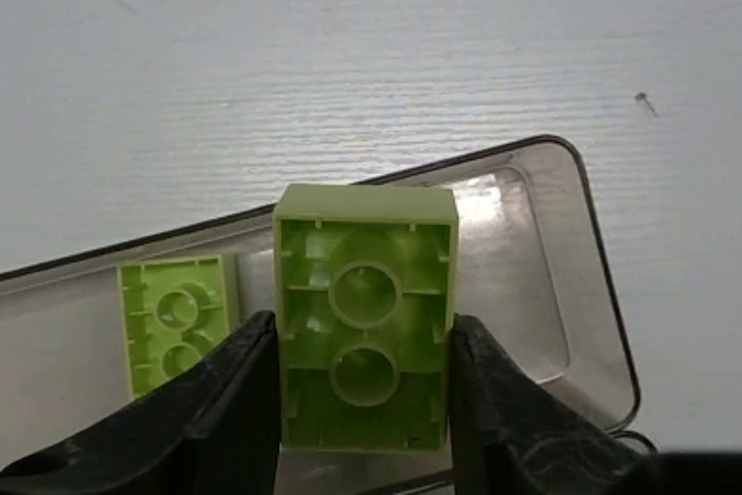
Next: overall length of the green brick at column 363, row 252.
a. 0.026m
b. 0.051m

b

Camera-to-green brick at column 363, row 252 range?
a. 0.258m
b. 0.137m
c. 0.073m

b

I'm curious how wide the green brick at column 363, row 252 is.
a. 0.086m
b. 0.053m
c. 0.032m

c

